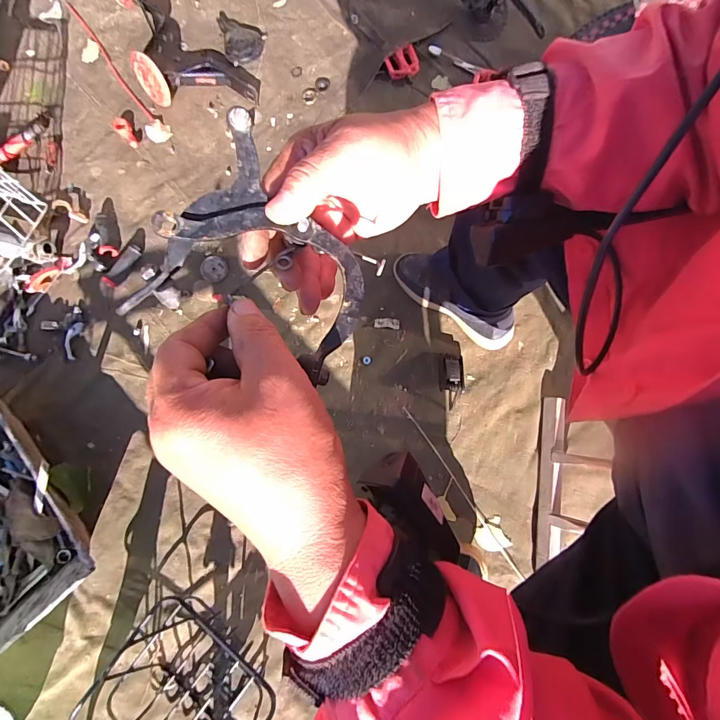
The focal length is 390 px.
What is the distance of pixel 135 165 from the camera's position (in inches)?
36.85

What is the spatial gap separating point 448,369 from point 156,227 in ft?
2.04

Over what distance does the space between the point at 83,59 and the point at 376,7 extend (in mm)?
760

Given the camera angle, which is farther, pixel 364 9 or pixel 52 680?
pixel 364 9

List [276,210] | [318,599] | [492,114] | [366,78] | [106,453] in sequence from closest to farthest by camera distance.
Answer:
[318,599], [276,210], [492,114], [106,453], [366,78]

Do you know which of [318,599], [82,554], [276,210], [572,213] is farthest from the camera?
[82,554]

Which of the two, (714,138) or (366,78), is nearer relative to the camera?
(714,138)

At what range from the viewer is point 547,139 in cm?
25.3

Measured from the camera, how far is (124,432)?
806mm

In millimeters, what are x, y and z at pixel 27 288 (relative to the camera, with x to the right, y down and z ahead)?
(-725, -155, 861)

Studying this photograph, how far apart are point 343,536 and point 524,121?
26.2cm

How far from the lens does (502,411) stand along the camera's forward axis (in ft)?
2.49

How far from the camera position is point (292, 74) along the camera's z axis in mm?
973

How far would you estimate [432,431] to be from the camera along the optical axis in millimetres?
775

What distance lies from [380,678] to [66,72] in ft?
4.72

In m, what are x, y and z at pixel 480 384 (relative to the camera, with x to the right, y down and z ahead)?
(0.237, 0.049, 0.775)

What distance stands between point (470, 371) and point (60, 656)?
3.000 feet

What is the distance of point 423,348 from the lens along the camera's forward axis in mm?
799

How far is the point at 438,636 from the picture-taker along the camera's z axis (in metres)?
0.17

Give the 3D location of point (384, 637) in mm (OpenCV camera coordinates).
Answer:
(10, 112, 160)

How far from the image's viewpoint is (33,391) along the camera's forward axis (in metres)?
0.83

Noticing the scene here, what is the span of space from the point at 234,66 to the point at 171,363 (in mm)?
1084

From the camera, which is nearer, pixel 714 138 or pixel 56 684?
pixel 714 138
